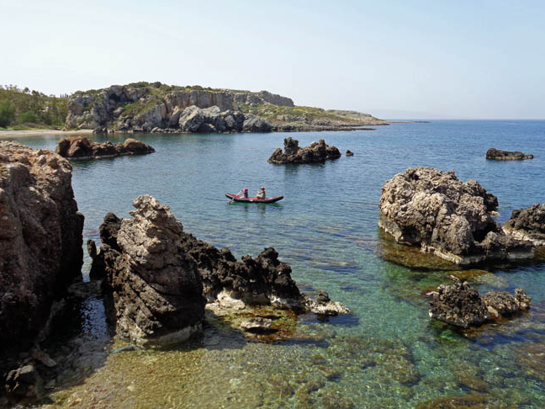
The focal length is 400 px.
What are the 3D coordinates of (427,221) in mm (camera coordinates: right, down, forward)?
(10943, 1219, 28417)

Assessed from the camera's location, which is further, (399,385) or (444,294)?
(444,294)

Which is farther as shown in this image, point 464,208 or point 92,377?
point 464,208

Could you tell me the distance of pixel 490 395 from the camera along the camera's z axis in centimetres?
1403

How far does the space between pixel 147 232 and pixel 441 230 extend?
64.8 ft

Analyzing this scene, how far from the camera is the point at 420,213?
28905 millimetres

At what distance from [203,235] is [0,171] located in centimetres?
1706

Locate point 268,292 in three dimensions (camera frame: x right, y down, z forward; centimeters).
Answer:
(-19, 446, 2053)

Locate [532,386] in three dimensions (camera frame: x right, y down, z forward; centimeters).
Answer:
(935, 654, 1443)

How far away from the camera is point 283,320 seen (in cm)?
1878

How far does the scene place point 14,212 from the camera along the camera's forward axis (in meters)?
15.1

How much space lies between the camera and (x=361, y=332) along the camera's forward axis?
17.8 m

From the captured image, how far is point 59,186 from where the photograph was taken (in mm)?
19531

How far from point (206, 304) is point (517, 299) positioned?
15.8 m

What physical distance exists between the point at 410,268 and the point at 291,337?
11385 millimetres

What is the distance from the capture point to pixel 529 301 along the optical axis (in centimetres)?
2044

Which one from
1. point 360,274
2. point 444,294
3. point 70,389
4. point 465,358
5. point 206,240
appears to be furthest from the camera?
point 206,240

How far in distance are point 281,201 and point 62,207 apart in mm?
28423

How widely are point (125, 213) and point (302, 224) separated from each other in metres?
16.5

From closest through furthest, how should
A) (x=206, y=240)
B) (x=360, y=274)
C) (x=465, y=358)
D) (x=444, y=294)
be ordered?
(x=465, y=358), (x=444, y=294), (x=360, y=274), (x=206, y=240)

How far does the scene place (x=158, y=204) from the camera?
645 inches

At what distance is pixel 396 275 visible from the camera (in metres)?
24.3

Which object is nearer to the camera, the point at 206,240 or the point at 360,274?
the point at 360,274
